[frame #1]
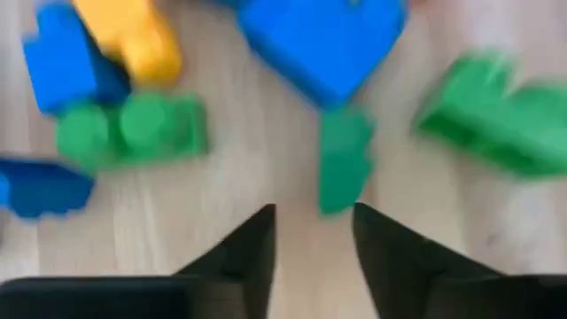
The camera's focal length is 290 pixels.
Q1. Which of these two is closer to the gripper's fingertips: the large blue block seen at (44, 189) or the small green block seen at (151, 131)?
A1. the small green block

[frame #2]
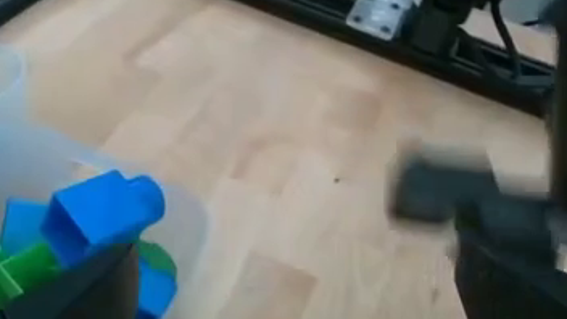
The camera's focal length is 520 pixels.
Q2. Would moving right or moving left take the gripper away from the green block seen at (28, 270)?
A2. right

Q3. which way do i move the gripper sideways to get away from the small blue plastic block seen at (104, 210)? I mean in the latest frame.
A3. right

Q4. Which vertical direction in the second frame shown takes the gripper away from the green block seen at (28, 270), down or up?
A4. up

